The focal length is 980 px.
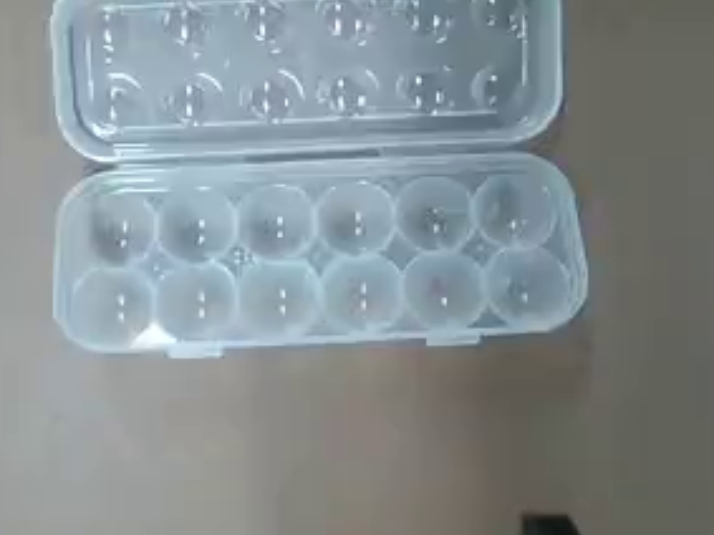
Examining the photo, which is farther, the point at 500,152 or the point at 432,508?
the point at 432,508

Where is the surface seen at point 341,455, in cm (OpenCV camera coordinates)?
(-1.1, 12.0, 63.7)

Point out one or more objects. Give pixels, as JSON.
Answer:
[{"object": "clear egg carton", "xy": [321, 175]}]

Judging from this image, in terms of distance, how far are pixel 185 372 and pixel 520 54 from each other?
28.8cm

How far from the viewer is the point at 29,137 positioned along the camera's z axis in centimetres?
58.9

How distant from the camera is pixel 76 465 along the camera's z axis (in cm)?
62.7

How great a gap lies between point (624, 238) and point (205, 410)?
0.286 m

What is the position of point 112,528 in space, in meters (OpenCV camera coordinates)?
(-0.159, 0.169, 0.635)

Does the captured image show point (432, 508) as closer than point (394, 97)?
No

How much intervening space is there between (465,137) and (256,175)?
131mm

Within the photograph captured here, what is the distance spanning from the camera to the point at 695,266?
63.5 centimetres

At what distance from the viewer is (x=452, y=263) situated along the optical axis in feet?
1.963

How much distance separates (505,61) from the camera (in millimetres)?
603

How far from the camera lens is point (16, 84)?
1.913ft

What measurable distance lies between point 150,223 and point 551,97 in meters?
0.256

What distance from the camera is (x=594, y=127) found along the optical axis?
616mm

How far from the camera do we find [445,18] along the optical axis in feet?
1.955

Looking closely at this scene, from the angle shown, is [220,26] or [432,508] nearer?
[220,26]
